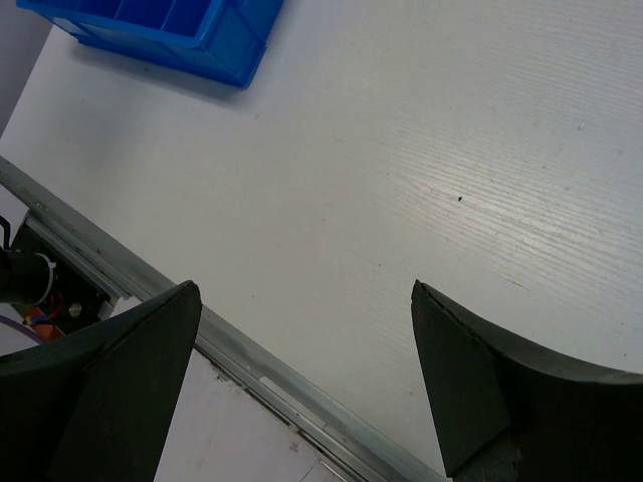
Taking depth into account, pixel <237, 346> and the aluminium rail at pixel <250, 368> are 0.024 metres apart.
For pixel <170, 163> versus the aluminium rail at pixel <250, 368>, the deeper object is pixel <170, 163>.
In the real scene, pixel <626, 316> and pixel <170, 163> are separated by 0.456 metres, point to point.
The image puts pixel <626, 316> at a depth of 0.264 metres.
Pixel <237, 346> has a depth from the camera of 0.385 metres.
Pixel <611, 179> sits 0.281 metres from the camera.
